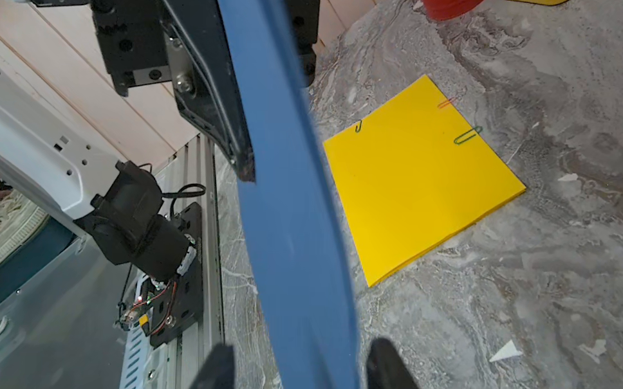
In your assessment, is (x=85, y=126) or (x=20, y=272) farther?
(x=20, y=272)

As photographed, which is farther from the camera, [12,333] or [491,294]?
[12,333]

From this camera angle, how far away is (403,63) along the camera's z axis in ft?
1.846

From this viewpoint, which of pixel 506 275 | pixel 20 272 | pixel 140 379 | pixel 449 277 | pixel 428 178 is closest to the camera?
pixel 506 275

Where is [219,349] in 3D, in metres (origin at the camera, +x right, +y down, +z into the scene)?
(-0.019, 0.029, 0.097)

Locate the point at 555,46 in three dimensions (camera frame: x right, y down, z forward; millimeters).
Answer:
(244, -140, 418)

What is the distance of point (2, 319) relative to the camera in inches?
33.20

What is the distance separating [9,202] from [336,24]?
2.474 feet

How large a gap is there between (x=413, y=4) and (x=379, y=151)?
0.944ft

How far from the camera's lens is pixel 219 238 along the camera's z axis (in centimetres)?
58.9

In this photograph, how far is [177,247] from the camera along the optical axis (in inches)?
21.52

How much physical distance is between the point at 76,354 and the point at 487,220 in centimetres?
56.5

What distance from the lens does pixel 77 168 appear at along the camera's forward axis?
44.3 cm

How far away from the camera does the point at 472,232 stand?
0.363 metres

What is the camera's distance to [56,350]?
0.667 metres

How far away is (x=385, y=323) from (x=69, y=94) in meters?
0.682

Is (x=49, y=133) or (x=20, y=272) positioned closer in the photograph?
(x=49, y=133)

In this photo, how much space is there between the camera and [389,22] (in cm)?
65.4

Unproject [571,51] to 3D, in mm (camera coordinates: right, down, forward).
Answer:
(250, -130, 402)

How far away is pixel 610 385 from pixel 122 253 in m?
0.455

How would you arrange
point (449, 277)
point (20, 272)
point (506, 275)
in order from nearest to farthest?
point (506, 275) → point (449, 277) → point (20, 272)

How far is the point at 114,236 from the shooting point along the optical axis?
1.581 ft

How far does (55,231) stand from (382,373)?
950 millimetres
